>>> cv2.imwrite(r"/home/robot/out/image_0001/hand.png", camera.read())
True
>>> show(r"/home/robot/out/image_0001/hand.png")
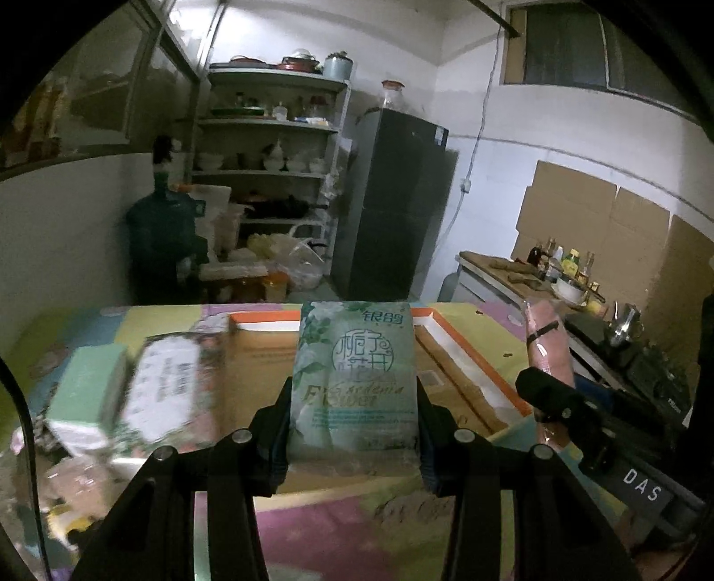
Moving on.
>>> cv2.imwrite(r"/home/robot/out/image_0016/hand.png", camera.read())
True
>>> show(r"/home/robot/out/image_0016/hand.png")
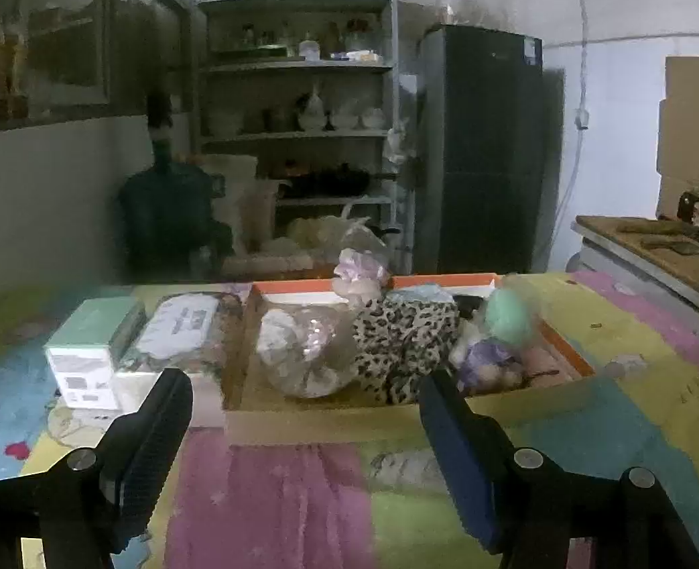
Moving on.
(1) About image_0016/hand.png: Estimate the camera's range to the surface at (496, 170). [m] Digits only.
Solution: 1.95
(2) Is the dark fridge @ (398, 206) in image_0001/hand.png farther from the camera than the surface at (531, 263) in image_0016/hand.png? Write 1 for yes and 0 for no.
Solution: 0
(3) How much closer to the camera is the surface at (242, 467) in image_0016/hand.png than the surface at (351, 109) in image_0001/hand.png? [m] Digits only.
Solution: 1.53
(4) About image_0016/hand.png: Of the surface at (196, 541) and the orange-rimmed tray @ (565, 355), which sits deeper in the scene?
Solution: orange-rimmed tray @ (565, 355)
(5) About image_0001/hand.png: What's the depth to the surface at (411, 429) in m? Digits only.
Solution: 0.09
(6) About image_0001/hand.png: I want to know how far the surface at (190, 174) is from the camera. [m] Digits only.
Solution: 1.37
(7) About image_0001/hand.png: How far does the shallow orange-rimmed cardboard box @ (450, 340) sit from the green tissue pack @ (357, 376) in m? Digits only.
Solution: 0.31
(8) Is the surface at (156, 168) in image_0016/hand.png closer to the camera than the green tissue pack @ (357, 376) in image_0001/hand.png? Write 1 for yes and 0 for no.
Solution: 0
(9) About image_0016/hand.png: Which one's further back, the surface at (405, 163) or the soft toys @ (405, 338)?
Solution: surface at (405, 163)
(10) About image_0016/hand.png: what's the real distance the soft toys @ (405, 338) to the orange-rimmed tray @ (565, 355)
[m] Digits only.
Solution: 0.16
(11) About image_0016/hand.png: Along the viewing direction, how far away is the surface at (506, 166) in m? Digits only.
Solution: 1.96
